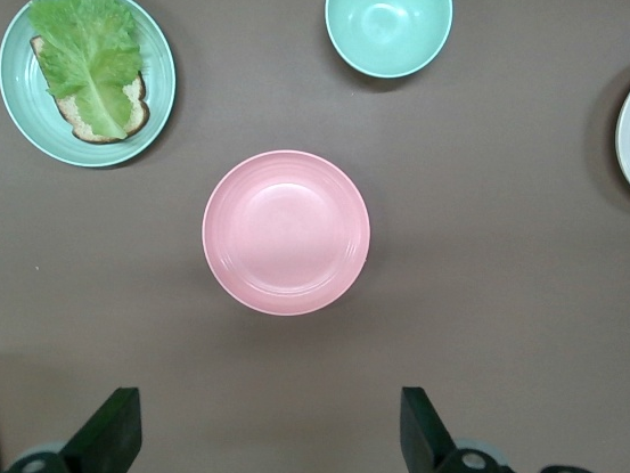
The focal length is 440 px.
How far does the point at [293, 445] lie from the point of view of this shot? Reply in plain English.
The depth is 58.6 centimetres.
Depth to the worktop at [501, 295], please. Reply in plain English.
Maybe 56.7 centimetres.
What's the camera depth reading for the point at [327, 211]? Reply in plain English.
Depth: 53.9 centimetres.
